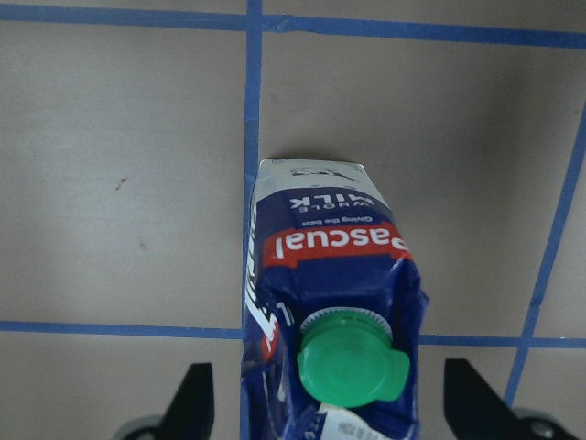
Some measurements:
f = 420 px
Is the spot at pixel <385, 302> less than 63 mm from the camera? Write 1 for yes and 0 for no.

0

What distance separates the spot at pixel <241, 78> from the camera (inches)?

11.3 in.

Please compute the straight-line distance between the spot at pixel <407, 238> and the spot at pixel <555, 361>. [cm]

18.7 cm.

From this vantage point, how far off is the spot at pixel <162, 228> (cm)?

32.3 cm.

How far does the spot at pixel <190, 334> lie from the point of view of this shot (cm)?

35.7 cm.

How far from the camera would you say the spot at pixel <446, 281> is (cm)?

34.4 cm.

